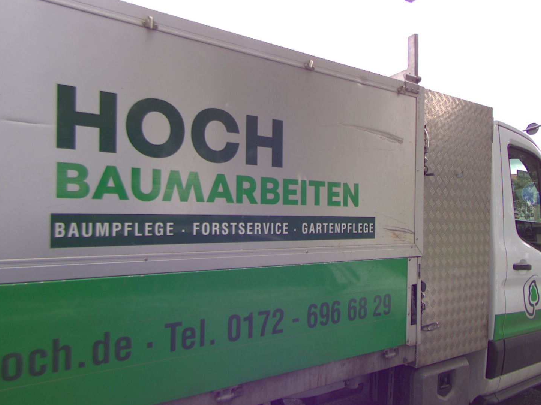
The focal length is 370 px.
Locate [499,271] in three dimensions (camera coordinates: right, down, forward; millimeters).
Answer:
(1509, 440, 2384)

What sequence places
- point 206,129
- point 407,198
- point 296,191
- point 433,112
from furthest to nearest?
1. point 433,112
2. point 407,198
3. point 296,191
4. point 206,129

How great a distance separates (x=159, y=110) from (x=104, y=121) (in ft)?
0.54

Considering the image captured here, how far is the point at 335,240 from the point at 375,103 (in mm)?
685

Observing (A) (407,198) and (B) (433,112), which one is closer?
(A) (407,198)

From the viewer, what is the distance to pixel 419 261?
77.9 inches

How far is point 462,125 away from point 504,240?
90cm

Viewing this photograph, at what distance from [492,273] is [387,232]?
3.37ft

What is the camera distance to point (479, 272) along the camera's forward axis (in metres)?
2.25

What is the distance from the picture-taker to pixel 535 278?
2652mm

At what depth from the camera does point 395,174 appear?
6.47ft

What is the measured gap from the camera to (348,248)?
1717 millimetres

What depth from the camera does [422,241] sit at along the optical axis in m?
2.01

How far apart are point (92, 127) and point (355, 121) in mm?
1130

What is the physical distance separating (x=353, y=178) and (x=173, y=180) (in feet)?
2.91

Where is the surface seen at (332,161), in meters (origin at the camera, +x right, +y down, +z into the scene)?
(0.28, -0.18, 1.66)

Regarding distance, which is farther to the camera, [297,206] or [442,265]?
[442,265]

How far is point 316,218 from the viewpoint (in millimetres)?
1612

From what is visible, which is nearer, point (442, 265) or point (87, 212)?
point (87, 212)

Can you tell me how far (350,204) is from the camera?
5.67ft

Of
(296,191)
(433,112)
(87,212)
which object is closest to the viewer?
(87,212)

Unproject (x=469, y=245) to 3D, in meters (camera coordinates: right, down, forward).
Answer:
(1.32, 0.27, 2.42)

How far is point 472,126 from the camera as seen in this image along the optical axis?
2271 mm
